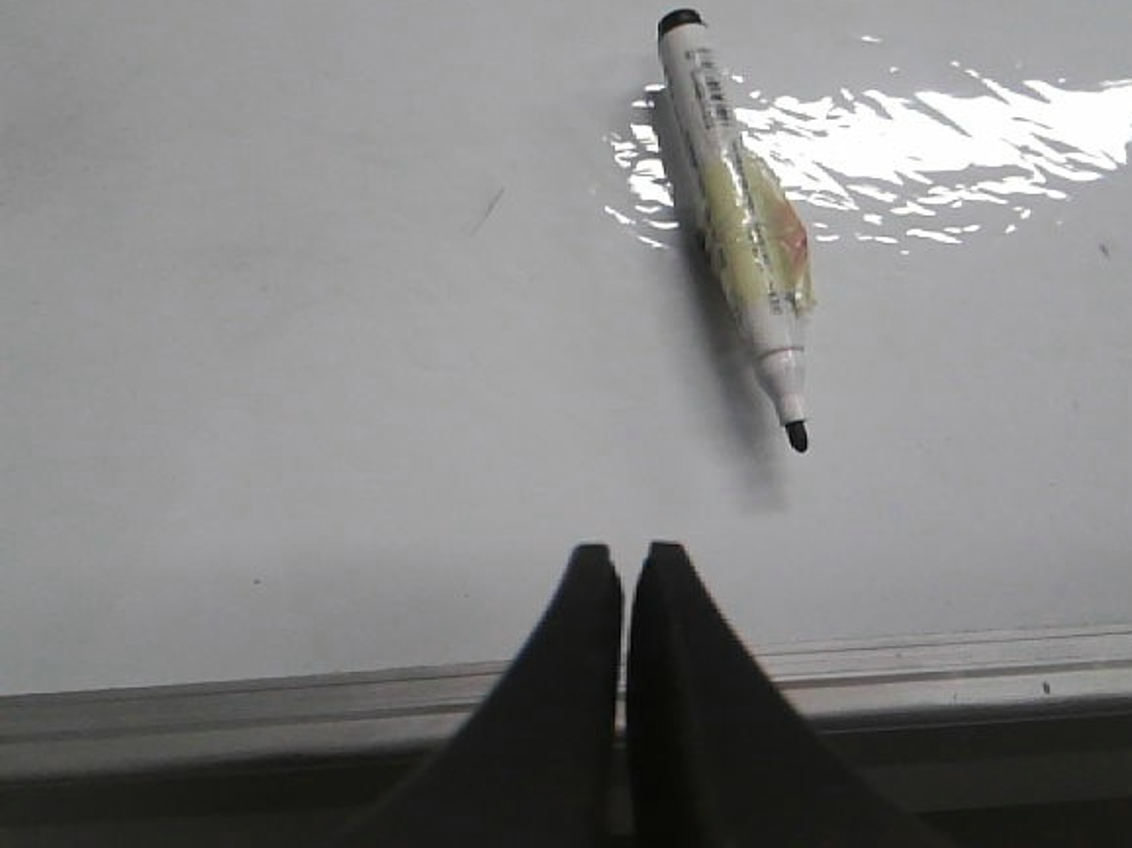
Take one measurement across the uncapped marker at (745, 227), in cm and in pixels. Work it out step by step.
Actual size ≈ 2.6 cm
Edge pixels: (704, 248), (792, 205)
Size in the image = sqrt((792 - 704)^2 + (248 - 205)^2) = 98 px
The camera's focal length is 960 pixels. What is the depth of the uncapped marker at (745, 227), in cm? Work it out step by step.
Distance = focal length * actual size / size in the image = 960 * 2.6 / 98 = 25.5 cm
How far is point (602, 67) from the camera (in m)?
0.30
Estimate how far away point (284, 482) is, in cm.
25.3
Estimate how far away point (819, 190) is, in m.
0.28
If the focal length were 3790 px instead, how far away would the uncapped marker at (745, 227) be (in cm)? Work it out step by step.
Distance = focal length * actual size / size in the image = 3790 * 2.6 / 98 = 100.6 cm
